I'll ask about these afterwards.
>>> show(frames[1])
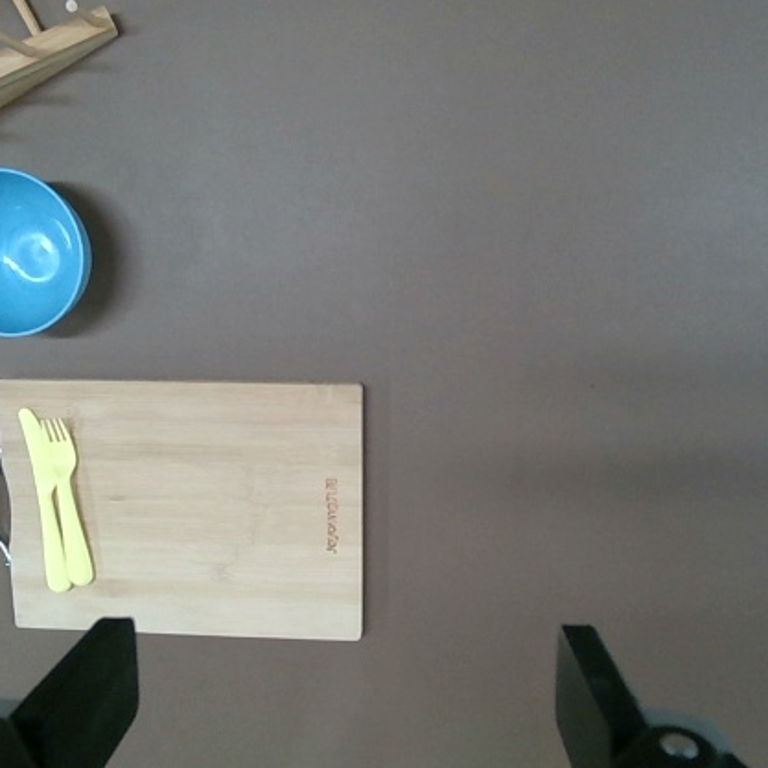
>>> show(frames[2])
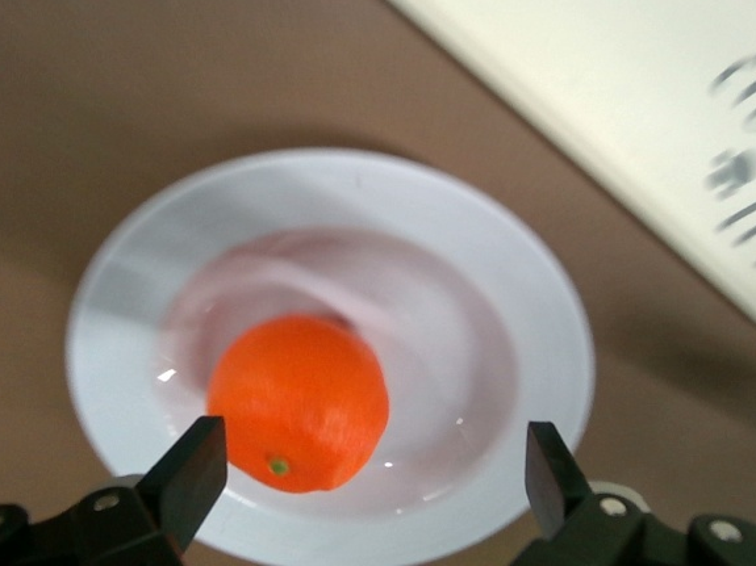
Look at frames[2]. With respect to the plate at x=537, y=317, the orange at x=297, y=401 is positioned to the left in the frame.
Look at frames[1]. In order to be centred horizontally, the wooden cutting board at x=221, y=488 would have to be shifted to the right.
